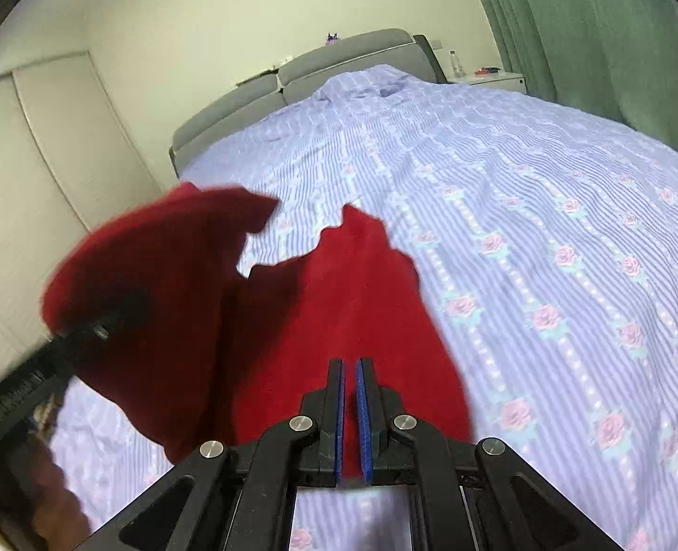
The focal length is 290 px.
**Question:** which is nearer, the spot at (202, 152) or the spot at (309, 132)
**Answer:** spot at (309, 132)

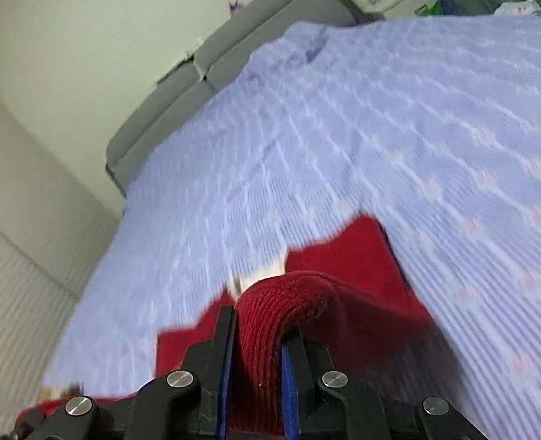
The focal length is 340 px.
**Question:** which is nearer, the spot at (99, 240) or the spot at (442, 66)
**Answer:** spot at (442, 66)

